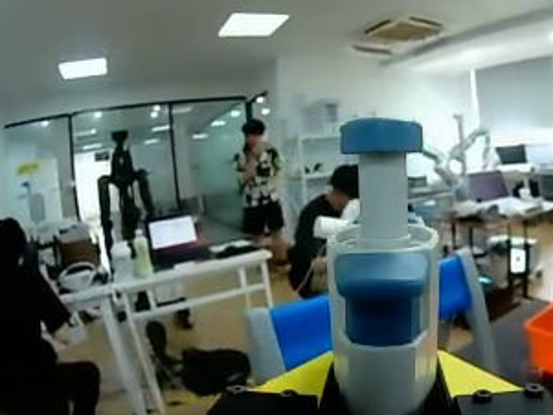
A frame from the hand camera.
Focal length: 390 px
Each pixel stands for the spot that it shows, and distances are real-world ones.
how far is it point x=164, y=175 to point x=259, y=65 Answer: Roughly 7.0 ft
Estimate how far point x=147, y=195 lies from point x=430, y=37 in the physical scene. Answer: Roughly 12.1 ft
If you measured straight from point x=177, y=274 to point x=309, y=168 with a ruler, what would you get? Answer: Roughly 10.9 ft
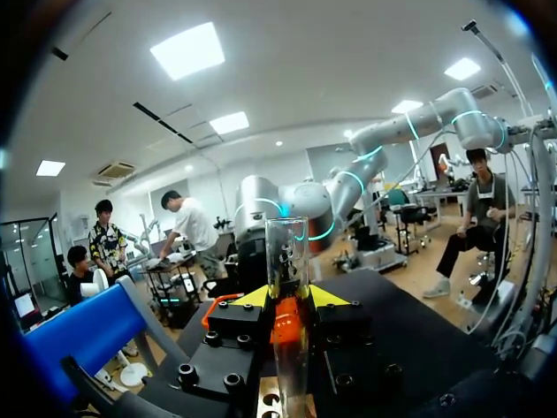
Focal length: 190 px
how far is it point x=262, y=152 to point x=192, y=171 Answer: Roughly 6.5 ft
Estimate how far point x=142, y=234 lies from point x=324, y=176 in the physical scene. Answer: Roughly 15.5 ft
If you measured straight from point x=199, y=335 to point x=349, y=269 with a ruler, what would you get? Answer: Roughly 6.9 ft
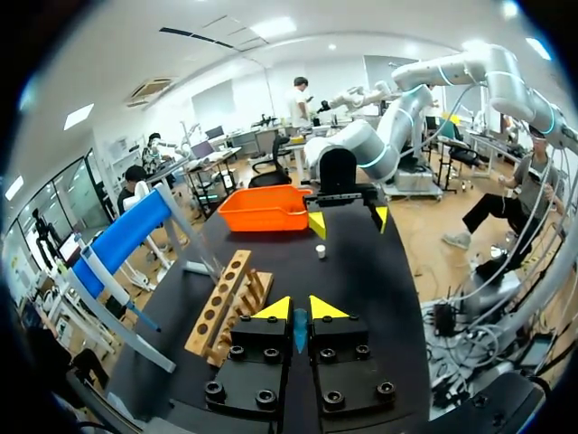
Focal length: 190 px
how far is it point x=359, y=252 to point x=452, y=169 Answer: Roughly 11.2 ft
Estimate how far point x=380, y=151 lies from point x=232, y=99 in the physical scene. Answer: Roughly 18.6 ft
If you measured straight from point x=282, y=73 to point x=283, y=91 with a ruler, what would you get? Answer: Roughly 1.8 ft
